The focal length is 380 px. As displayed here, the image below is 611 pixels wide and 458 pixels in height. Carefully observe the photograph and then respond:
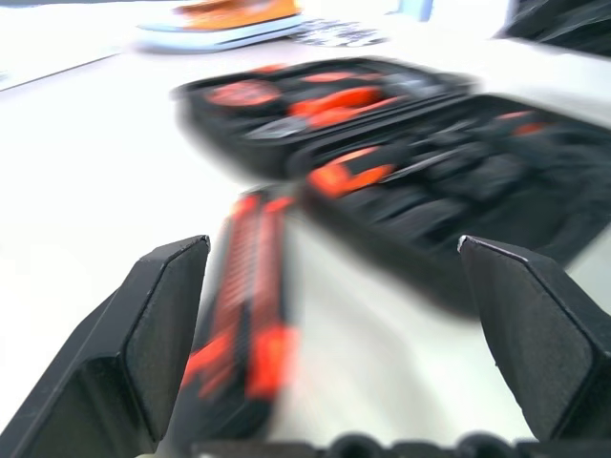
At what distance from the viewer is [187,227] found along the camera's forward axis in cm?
18.3

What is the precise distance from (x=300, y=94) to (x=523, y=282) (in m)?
0.262

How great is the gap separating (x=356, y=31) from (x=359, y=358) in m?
0.715

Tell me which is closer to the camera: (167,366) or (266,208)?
(167,366)

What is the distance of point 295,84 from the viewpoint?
0.322 metres

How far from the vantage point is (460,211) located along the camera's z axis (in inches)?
7.58

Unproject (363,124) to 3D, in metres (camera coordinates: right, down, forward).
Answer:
(0.039, -0.071, 0.253)

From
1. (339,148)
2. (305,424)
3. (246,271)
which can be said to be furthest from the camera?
(339,148)

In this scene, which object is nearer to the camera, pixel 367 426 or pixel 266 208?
pixel 367 426

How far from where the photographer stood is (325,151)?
22.2 cm

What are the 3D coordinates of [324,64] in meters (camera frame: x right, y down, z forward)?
(0.019, -0.164, 0.373)

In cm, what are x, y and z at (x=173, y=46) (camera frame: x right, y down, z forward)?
(-17.3, -24.1, 49.0)

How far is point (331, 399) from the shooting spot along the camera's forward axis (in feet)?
0.386

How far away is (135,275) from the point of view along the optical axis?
0.073 m

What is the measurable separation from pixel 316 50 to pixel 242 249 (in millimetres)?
480

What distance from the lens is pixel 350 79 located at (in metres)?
0.343

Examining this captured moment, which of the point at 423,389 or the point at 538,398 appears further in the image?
the point at 423,389

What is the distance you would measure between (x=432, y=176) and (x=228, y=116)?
0.472 ft

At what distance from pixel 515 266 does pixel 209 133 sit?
22.2 centimetres

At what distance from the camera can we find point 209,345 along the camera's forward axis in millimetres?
120

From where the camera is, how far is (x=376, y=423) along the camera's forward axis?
113 millimetres

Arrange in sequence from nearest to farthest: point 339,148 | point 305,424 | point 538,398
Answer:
1. point 538,398
2. point 305,424
3. point 339,148
